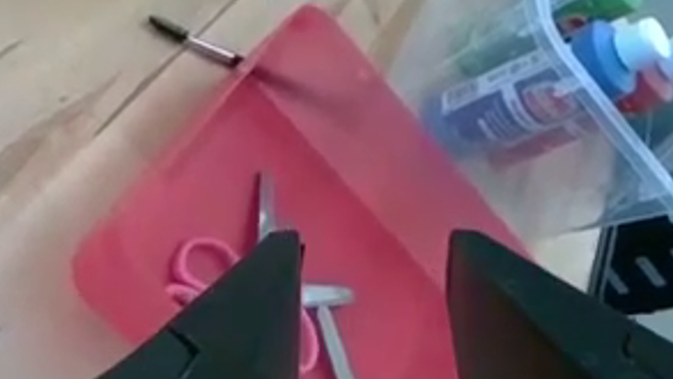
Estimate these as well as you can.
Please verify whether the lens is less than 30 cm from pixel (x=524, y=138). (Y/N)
N
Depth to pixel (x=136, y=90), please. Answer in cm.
about 37.3 cm
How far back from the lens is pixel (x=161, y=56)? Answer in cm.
about 39.0 cm
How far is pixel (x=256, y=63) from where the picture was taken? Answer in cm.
about 42.3 cm
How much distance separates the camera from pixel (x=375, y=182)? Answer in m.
about 0.457 m
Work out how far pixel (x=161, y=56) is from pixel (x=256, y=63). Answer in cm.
about 5.8 cm
